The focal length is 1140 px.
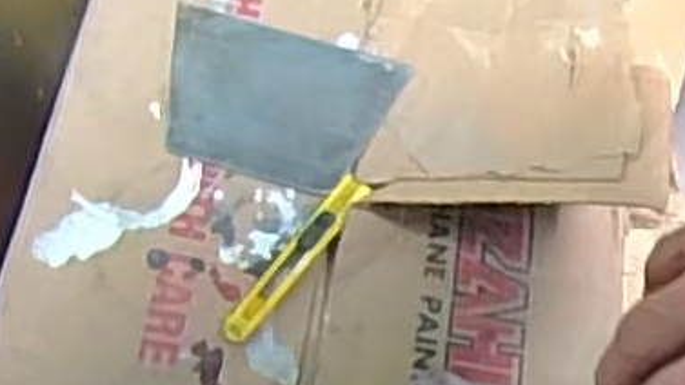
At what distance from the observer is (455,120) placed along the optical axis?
0.65m

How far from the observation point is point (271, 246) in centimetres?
62.7

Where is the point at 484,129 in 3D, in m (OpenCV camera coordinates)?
(0.080, -0.035, 0.642)

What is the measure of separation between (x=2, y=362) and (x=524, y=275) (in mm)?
281

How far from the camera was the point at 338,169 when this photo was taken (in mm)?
649

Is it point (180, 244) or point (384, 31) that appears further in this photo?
point (384, 31)

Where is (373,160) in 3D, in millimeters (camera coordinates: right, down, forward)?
(18, -18, 648)

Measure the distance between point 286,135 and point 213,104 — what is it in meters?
0.04

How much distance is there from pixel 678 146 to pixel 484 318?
821mm

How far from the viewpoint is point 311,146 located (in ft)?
2.15

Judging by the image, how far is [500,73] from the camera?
66.7 centimetres

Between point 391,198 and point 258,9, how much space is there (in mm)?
145

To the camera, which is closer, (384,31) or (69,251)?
(69,251)

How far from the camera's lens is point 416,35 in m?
0.69

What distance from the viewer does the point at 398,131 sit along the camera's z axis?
0.66 metres

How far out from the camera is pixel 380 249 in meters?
0.63

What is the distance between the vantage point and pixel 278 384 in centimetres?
59.7

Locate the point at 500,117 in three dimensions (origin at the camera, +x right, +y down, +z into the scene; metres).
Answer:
(0.090, -0.043, 0.646)

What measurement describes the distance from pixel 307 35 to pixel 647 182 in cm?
21.8

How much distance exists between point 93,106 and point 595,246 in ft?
0.97

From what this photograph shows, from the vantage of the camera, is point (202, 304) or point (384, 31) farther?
point (384, 31)
